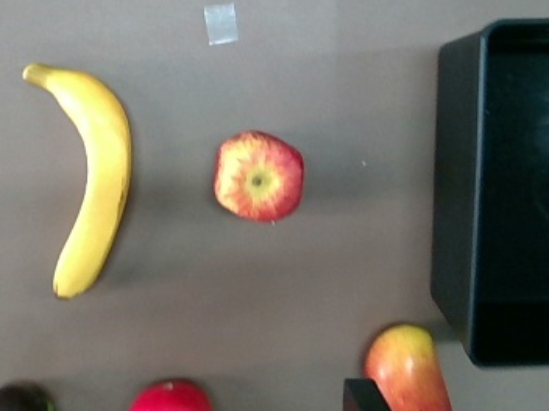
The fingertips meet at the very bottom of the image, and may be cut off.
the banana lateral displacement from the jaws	left: 80 mm
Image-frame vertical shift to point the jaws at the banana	up
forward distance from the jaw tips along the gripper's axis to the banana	306 mm
